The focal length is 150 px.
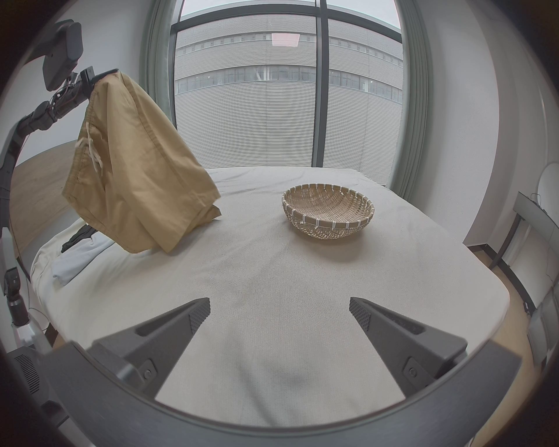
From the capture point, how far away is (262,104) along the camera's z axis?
1.170 metres

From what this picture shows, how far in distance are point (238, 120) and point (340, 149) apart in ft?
3.292

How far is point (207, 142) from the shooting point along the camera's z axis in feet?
4.313

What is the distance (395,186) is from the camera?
4.237ft

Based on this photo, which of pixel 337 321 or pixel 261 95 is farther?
pixel 261 95

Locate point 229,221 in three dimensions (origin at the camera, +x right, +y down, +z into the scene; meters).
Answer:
(-0.160, -0.008, 0.474)

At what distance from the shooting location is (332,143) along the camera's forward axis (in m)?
1.271

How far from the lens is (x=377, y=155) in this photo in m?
1.291

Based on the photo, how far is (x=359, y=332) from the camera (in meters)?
0.187

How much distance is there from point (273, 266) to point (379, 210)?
1.726 ft

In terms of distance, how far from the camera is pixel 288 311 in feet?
0.744

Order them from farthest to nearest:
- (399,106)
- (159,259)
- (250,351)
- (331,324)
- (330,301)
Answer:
(399,106) > (159,259) > (330,301) > (331,324) > (250,351)

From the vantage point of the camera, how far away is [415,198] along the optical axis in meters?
1.286

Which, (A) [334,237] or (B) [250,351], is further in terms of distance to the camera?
(A) [334,237]

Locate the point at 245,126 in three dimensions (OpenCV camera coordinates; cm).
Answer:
(-31.3, -92.3, 126.5)

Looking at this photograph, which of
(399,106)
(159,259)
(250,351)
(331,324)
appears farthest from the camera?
(399,106)

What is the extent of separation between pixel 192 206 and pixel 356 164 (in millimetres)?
1519

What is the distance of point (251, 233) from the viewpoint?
42.0 centimetres

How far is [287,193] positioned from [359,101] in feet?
4.480

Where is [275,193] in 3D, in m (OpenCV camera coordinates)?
(-0.014, -0.137, 0.682)

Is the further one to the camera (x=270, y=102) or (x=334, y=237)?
(x=270, y=102)

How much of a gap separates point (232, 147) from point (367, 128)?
1.323m

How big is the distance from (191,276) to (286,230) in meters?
0.273
